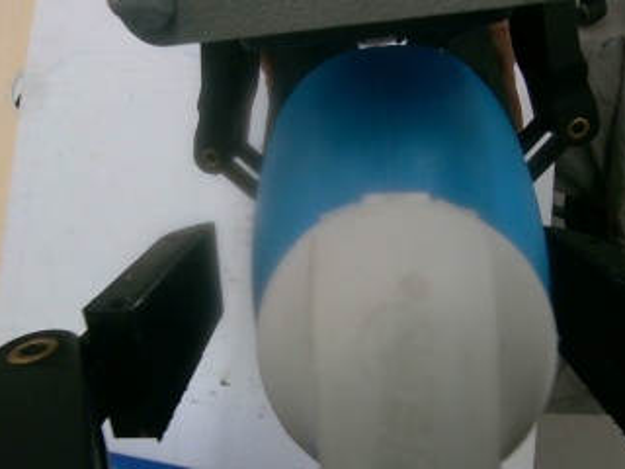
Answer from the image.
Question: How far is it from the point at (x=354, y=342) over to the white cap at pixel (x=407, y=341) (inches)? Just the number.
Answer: 0.2

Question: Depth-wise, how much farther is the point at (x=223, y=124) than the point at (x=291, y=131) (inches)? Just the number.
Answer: 1.1

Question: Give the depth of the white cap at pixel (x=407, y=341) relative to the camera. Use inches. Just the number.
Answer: 1.6

